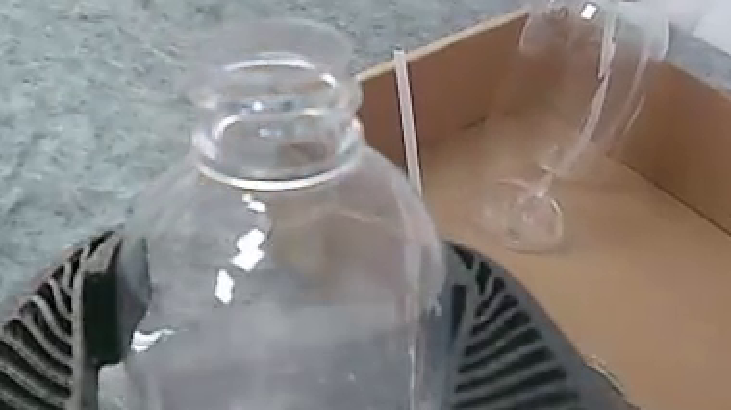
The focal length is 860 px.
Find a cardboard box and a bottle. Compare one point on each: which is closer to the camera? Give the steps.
Cardboard box: at (720, 280), depth ≈ 31.0 cm
Bottle: at (595, 33), depth ≈ 26.4 cm
Depths: 26.4 < 31.0
Answer: bottle
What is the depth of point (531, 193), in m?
0.330
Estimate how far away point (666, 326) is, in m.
0.288
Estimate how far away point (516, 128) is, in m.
0.348
